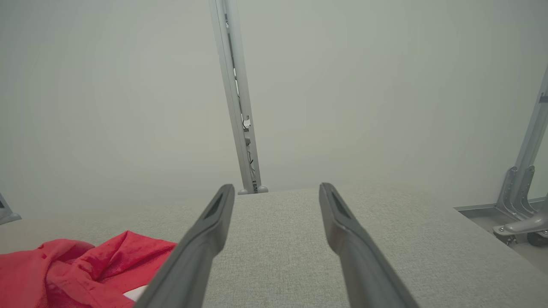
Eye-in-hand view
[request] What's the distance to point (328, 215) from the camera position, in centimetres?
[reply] Approx. 8.9cm.
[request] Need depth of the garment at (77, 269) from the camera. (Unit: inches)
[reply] Approx. 8.0in.
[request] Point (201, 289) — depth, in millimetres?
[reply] Approx. 66mm.
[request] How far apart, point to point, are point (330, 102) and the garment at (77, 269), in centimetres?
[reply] Approx. 68.2cm.
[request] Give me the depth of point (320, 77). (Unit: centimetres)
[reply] Approx. 64.5cm.
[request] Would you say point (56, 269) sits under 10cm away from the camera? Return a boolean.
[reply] False
